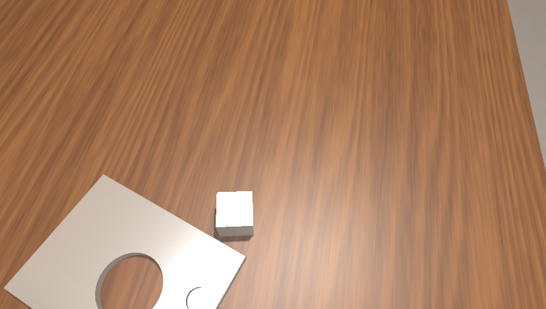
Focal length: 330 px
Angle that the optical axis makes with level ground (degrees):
62 deg
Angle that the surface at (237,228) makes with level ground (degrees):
89 deg
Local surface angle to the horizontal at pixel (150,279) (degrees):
0 deg
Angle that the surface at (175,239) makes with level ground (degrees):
0 deg
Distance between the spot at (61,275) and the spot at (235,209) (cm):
14.3 centimetres
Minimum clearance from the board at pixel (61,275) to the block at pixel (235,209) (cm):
0.4 centimetres
